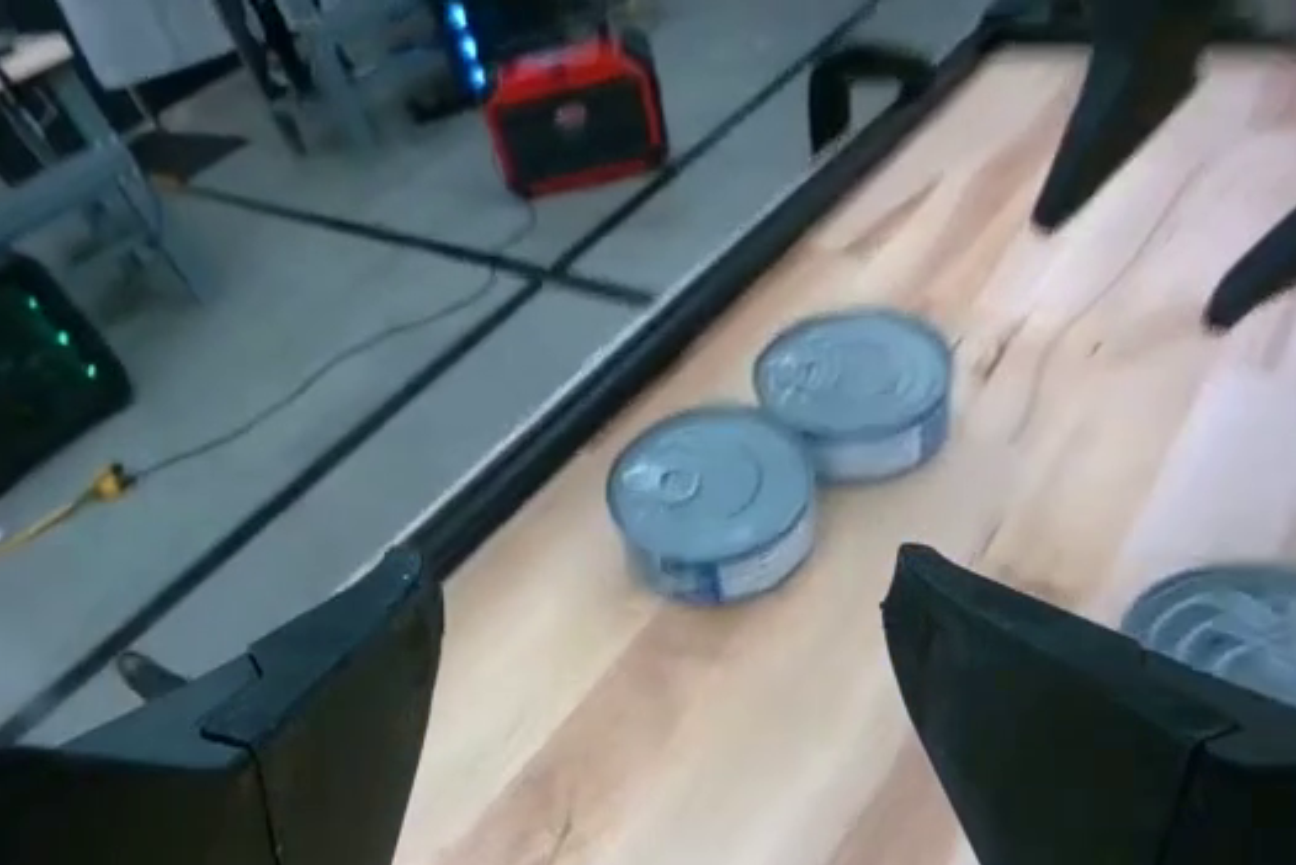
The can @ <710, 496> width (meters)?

Just about 0.083 metres.

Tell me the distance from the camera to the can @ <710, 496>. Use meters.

It's about 0.332 metres away.

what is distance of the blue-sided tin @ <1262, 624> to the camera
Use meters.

Its depth is about 0.238 metres.

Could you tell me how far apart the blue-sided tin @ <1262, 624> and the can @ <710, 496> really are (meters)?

It comes to 0.182 metres.

